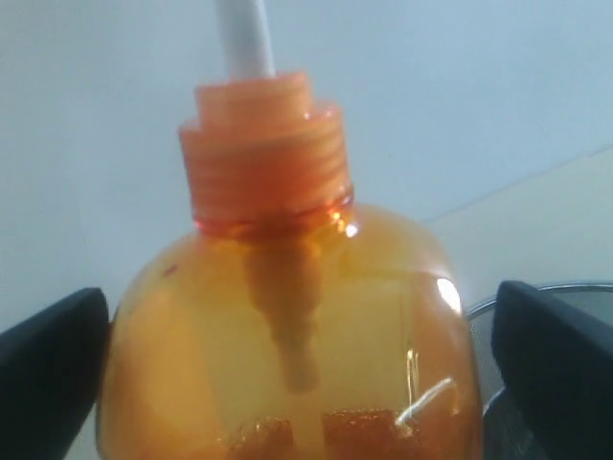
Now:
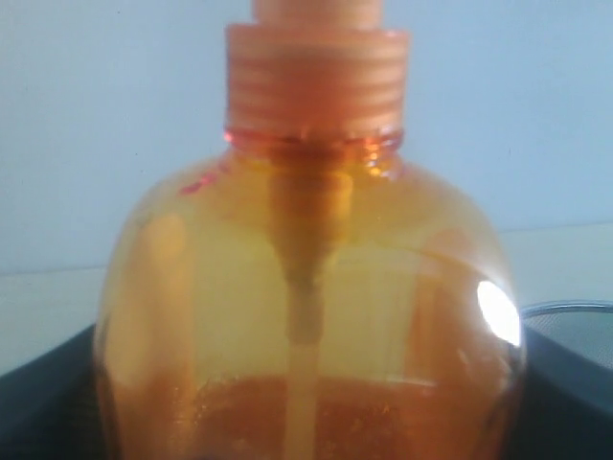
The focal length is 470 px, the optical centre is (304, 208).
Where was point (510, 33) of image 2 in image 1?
[360, 43]
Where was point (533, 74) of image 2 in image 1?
[391, 77]
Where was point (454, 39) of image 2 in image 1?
[311, 60]
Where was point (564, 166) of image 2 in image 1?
[439, 153]
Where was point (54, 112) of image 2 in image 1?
out of view
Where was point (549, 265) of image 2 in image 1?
[452, 250]
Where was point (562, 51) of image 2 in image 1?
[411, 50]
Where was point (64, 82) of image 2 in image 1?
out of view
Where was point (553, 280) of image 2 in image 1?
[460, 263]
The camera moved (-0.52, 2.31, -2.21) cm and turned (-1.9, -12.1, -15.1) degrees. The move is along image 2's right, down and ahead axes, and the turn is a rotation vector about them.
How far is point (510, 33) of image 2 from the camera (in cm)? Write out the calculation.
Match in image 1: (360, 43)
Lens distortion: small
With the camera's turn undone = (360, 43) rotated by (1.9, 12.1, 15.1) degrees = (512, 50)
Disparity in y = 50 − 33 = 17 px
Pixels from centre = 50 − 208 = -158 px
Depth = (focal length × move down − pixels from centre × move ahead) / disparity = (470 × 2.31 − (-158) × (-2.21)) / 17 = (1085.7 − 349.18) / 17 = 736.52 / 17 = 43.3 cm
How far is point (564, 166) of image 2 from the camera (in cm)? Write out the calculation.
Match in image 1: (439, 153)
Lens distortion: small
With the camera's turn undone = (439, 153) rotated by (1.9, 12.1, 15.1) degrees = (568, 186)
Disparity in y = 186 − 166 = 20 px
Pixels from centre = 186 − 208 = -22 px
Depth = (focal length × move down − pixels from centre × move ahead) / disparity = (470 × 2.31 − (-22) × (-2.21)) / 20 = (1085.7 − 48.62) / 20 = 1037.08 / 20 = 51.9 cm
